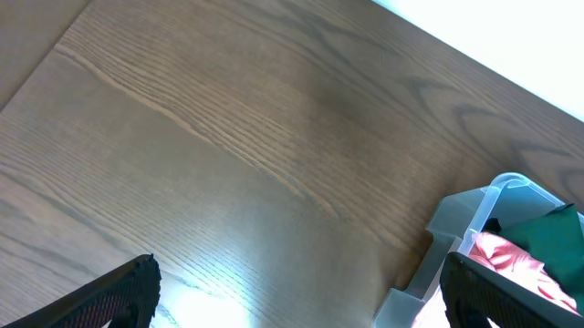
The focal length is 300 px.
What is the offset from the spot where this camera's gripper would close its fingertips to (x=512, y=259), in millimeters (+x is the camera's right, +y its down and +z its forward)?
(245, 72, 230)

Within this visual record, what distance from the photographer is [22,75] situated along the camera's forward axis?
1.452 feet

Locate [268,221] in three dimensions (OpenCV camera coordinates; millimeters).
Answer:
(-36, 86, 444)

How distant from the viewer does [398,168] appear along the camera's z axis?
1.553ft

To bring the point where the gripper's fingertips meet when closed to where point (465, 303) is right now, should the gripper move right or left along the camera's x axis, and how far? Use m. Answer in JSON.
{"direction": "right", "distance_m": 0.046}

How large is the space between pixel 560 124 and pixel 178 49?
0.66 metres

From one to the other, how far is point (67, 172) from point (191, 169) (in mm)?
179

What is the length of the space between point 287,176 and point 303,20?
10.37 inches

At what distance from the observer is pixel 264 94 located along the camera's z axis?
1.544ft

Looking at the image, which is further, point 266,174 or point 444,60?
point 444,60

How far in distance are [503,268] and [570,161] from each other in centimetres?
32.2

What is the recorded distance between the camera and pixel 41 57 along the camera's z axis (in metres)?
0.45

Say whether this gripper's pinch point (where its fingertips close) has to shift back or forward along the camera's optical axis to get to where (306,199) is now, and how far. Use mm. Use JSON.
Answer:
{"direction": "forward", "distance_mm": 358}

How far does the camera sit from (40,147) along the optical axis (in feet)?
1.41

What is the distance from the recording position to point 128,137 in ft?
1.46

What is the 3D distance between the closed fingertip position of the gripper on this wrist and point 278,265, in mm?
361

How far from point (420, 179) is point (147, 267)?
0.46 m

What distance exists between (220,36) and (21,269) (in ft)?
1.46

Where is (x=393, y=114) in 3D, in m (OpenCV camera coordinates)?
(0.166, -0.082, 0.485)

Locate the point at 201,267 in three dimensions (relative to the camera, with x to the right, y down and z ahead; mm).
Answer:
(-132, 149, 428)

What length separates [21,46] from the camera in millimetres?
448

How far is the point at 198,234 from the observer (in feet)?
1.42

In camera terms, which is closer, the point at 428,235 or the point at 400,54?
the point at 428,235

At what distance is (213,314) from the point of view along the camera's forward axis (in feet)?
1.38

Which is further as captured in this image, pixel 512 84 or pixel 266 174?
pixel 512 84
